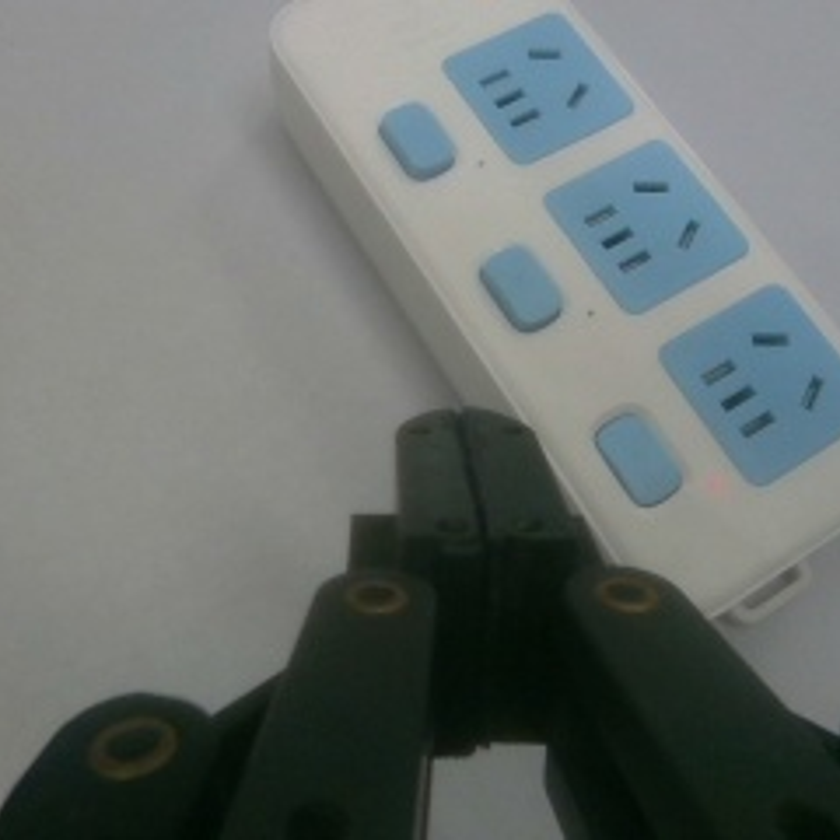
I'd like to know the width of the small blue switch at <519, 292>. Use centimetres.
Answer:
1.2 centimetres
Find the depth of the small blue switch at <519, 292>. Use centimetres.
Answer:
15.3 centimetres
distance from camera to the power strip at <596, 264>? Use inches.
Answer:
6.2 inches
